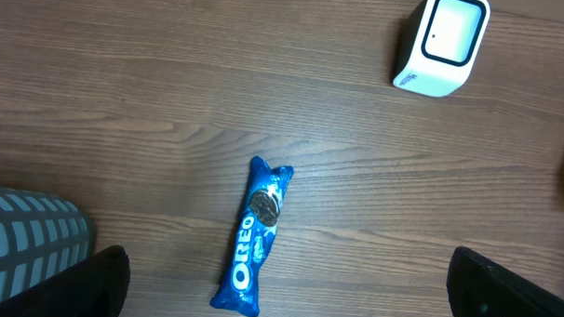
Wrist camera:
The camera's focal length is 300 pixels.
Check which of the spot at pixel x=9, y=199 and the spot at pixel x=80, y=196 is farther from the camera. Probably the spot at pixel x=80, y=196.
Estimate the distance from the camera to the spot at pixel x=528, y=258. Roughly 45.6 cm.
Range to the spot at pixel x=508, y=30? About 49.4 cm from the camera.
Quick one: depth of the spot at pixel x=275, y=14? Its depth is about 44.9 cm.
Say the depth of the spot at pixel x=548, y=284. About 45.6 cm from the camera.
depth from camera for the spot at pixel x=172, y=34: Looks like 42.7 cm.
